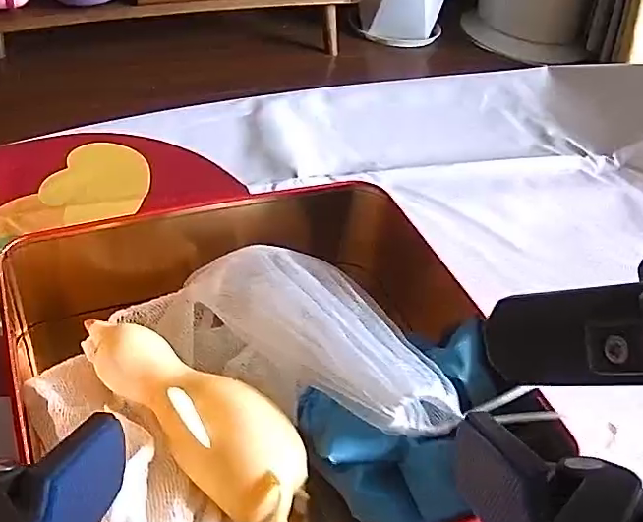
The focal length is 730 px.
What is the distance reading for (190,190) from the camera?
0.433m

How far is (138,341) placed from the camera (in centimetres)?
27.6

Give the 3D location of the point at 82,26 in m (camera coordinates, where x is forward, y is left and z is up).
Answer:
(1.663, 0.580, 0.572)

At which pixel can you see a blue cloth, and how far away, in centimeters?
(388, 461), 26.3 centimeters

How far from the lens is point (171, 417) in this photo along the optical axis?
0.825 ft

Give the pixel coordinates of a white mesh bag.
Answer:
(329, 323)

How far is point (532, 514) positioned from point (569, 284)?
320 mm

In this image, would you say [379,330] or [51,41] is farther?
[51,41]

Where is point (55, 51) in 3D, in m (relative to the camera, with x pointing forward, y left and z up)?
(1.574, 0.611, 0.483)

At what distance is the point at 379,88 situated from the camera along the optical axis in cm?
55.2

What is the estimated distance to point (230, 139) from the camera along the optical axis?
47.8cm

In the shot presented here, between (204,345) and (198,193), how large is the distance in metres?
0.158

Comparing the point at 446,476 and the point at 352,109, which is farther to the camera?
the point at 352,109

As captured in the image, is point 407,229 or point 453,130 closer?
point 407,229

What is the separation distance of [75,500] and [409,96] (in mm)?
474

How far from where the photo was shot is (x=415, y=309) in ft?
1.082

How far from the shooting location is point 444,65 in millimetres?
1732

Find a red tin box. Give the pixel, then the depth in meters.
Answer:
(202,212), 0.325 meters

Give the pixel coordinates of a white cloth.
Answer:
[162, 520]

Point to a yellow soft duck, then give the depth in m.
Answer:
(202, 402), 0.254 m

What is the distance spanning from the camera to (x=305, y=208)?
0.344 metres

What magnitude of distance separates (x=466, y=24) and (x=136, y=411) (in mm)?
1794
